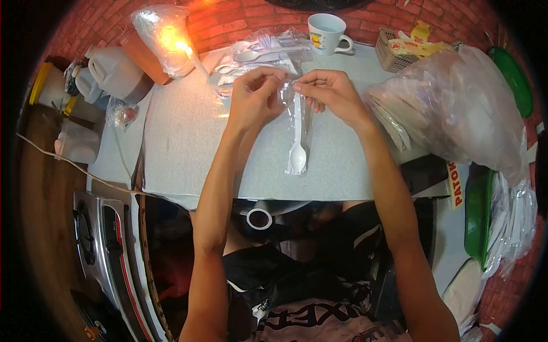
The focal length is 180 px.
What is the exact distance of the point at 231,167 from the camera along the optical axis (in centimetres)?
30.9

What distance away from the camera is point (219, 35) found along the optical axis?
1.143 ft

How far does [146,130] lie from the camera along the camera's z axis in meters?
0.389

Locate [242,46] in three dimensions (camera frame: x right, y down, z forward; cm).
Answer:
(-9.4, -31.1, 33.2)

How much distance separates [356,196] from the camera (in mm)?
329

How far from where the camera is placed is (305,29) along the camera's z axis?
344mm

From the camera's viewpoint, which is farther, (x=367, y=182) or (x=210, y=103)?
(x=210, y=103)

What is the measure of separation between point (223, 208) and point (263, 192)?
0.084 meters

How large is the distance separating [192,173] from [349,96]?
14.05 inches

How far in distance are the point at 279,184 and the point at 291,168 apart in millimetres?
42

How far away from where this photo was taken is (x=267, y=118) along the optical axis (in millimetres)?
365

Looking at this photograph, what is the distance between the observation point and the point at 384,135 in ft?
1.081

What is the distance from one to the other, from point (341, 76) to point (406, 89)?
134 mm

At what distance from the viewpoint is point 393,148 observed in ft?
1.070

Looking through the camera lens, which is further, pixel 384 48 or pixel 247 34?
pixel 247 34

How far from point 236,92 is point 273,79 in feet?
0.224

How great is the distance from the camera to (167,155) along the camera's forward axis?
37.6cm

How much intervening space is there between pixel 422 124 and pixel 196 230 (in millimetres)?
479

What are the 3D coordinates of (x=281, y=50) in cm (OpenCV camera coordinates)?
(-0.1, -28.4, 32.3)

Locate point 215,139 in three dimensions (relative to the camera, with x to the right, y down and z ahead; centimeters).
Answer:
(-14.9, -8.1, 37.0)
